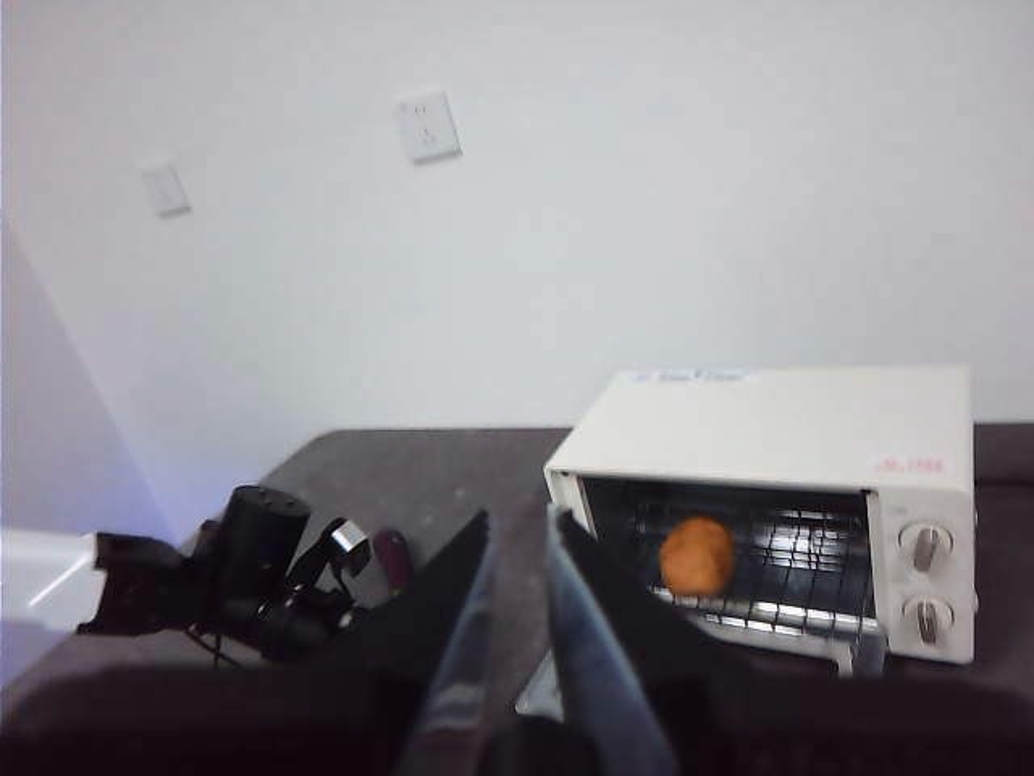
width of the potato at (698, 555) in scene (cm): 6.9
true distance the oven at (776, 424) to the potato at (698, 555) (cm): 14.1
